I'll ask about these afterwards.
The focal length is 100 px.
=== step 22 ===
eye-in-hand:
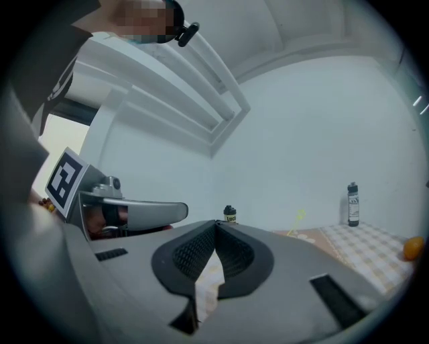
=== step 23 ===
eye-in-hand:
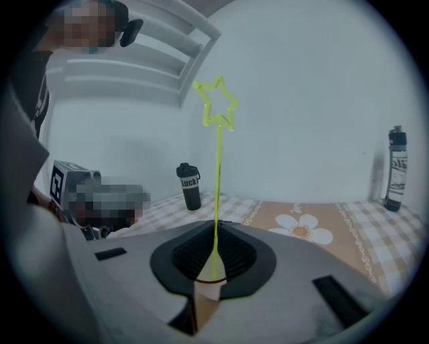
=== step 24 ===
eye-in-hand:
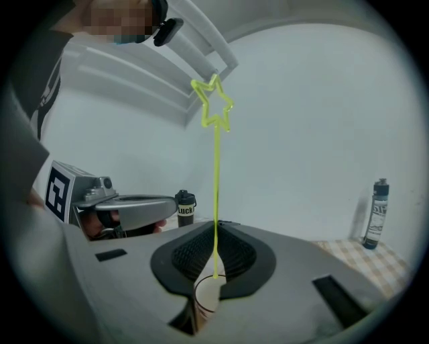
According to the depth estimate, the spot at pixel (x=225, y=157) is 57.4 cm from the camera.
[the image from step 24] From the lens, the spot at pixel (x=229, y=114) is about 57.5 cm away.
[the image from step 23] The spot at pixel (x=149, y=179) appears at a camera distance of 60.6 cm.
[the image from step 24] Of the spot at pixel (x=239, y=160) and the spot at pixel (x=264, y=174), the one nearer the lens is the spot at pixel (x=264, y=174).
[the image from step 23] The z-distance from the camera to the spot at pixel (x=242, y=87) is 40.9 cm.
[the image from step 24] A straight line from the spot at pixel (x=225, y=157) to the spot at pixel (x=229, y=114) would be 27.0 cm long.
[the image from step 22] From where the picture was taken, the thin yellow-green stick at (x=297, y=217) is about 55.1 cm away.
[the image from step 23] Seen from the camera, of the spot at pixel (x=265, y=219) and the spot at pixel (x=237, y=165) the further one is the spot at pixel (x=237, y=165).
